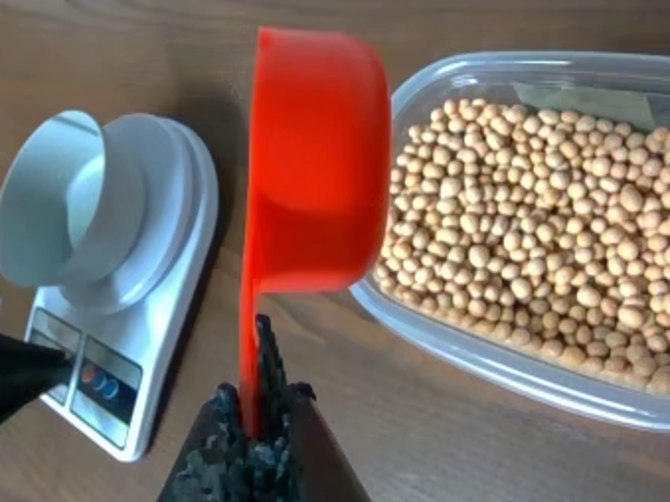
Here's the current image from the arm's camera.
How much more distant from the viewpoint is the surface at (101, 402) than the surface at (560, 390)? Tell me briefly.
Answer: It's 19.1 cm deeper.
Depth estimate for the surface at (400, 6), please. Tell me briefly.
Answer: I'd say 38.3 cm.
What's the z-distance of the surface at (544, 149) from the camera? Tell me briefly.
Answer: 26.5 cm.
